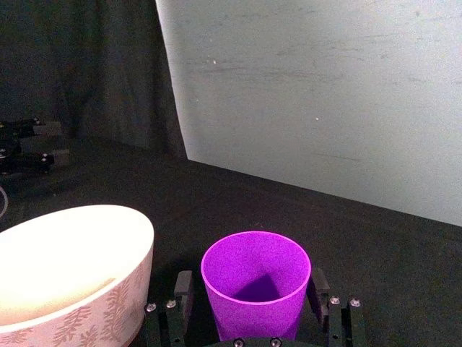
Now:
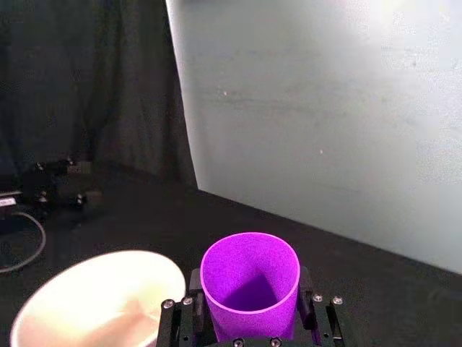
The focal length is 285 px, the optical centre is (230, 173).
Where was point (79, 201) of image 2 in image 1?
[44, 159]
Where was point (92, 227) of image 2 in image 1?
[69, 198]
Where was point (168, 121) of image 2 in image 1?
[155, 95]
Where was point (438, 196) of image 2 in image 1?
[442, 159]
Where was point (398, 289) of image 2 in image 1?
[406, 246]
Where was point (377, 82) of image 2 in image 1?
[376, 37]
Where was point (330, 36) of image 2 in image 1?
out of view
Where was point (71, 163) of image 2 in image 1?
[38, 123]
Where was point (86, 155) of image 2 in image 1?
[68, 131]
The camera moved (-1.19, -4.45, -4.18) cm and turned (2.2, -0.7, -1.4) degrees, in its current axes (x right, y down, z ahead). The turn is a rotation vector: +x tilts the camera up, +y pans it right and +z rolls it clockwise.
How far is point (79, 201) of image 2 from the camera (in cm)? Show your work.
Match in image 1: (44, 159)
Lens distortion: small
Corrected for the turn = (44, 159) rotated by (-2.2, 0.7, 1.4) degrees = (49, 166)
Parallax in y = 166 - 201 = -35 px
Pixels from centre = 166 - 173 = -7 px
Depth = (focal length * move down - pixels from centre * move ahead) / parallax = (285 * (-4.45) - (-7) * (-4.18)) / (-35) = (-1268.25 - 29.26) / (-35) = -1297.51 / (-35) = 37.1 cm
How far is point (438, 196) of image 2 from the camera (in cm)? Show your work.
Match in image 1: (442, 159)
Lens distortion: small
Corrected for the turn = (442, 159) rotated by (-2.2, 0.7, 1.4) degrees = (447, 175)
Parallax in y = 175 - 196 = -21 px
Pixels from centre = 175 - 173 = 2 px
Depth = (focal length * move down - pixels from centre * move ahead) / parallax = (285 * (-4.45) - 2 * (-4.18)) / (-21) = (-1268.25 - (-8.36)) / (-21) = -1259.89 / (-21) = 60.0 cm
